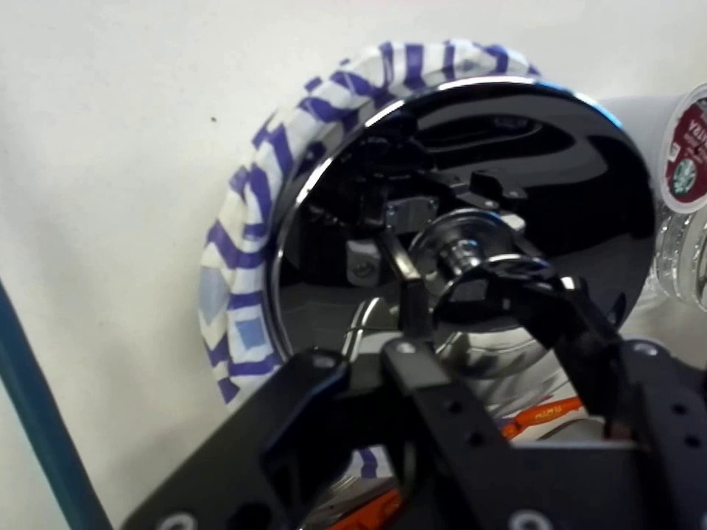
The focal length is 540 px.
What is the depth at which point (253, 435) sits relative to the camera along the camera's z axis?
0.10 meters

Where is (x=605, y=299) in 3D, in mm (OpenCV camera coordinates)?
(85, 12, 177)

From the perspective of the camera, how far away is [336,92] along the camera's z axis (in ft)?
0.46

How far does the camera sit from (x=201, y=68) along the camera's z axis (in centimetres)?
16.3

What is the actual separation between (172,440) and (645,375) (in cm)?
15.7

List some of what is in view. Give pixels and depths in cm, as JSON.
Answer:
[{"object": "lid", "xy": [543, 199], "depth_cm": 15.8}, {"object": "bowl", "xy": [330, 235], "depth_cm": 14.9}]

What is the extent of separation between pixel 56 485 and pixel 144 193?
83 mm

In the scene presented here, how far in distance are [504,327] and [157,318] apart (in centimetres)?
11.2

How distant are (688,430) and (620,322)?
0.10 metres

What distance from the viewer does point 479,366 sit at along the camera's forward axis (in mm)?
170

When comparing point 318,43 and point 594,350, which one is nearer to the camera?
point 594,350

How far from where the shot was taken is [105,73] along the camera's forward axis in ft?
0.51

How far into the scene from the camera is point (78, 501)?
0.482 ft

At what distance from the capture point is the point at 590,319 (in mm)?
141

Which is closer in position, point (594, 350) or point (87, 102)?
point (594, 350)

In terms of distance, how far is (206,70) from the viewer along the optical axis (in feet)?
0.54

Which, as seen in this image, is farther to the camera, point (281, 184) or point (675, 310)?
point (675, 310)

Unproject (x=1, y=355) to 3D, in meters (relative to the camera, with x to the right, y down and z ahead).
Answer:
(-0.083, 0.022, 0.135)
